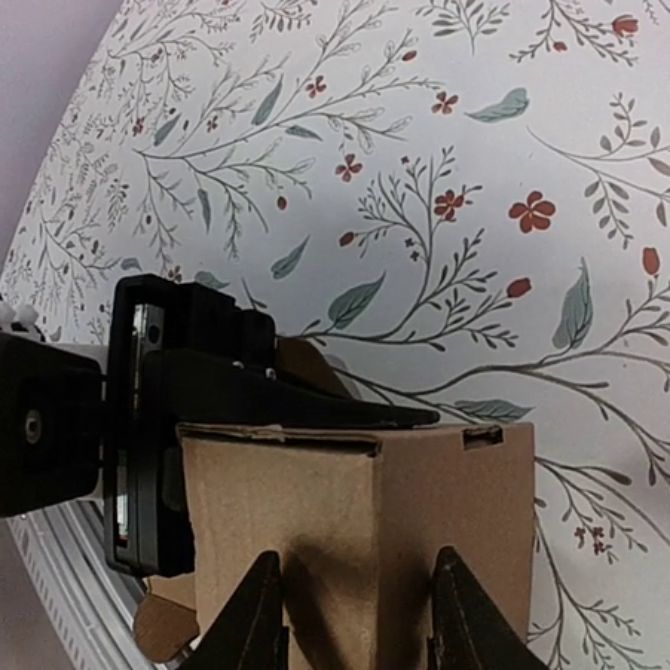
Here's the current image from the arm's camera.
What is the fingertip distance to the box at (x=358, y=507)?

About 2.0 cm straight-line.

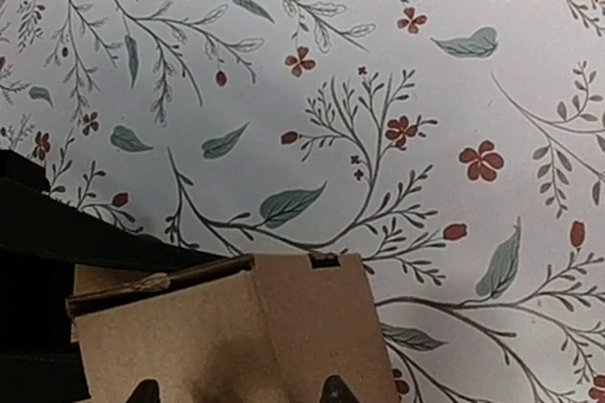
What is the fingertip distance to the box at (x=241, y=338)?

About 1.4 cm straight-line.

